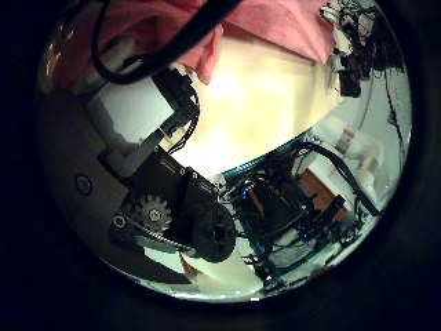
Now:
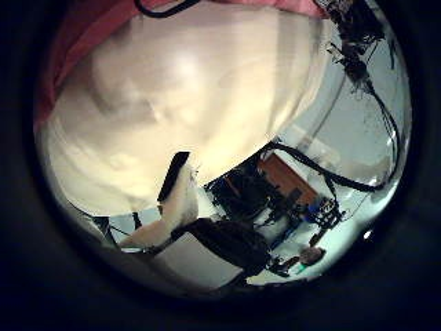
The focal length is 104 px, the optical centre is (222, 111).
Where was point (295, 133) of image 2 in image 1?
[334, 125]
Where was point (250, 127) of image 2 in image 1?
[273, 85]
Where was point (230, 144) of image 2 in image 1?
[248, 105]
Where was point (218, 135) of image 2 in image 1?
[227, 78]
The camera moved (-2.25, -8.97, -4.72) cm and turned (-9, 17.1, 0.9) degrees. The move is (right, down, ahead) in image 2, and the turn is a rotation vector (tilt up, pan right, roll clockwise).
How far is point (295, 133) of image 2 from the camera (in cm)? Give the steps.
Same point in image 1: (334, 125)
Lens distortion: too large to triangulate
Estimated depth ≈ 36.4 cm
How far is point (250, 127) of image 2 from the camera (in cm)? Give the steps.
Same point in image 1: (273, 85)
Lens distortion: too large to triangulate
Estimated depth ≈ 19.2 cm
